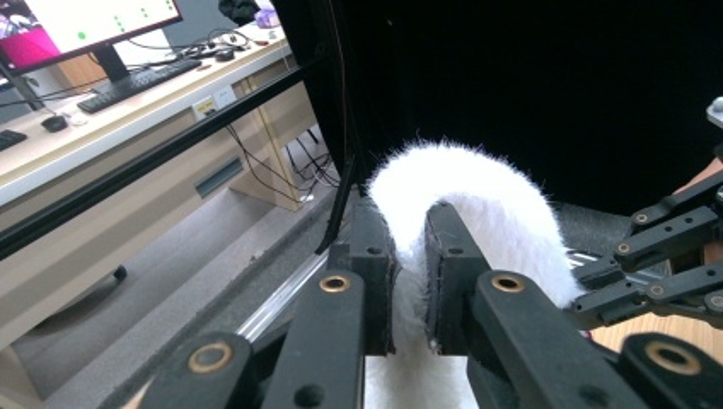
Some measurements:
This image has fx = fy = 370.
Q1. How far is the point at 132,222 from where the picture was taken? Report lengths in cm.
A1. It's roughly 123.9 centimeters from the lens.

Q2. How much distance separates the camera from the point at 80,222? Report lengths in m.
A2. Roughly 1.127 meters.

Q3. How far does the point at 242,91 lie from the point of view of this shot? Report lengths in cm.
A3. 139.9 centimeters from the camera.

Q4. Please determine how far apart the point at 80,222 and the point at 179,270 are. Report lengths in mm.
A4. I'd say 557 millimeters.

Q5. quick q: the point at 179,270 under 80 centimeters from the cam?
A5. no

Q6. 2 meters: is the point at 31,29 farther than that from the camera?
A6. no

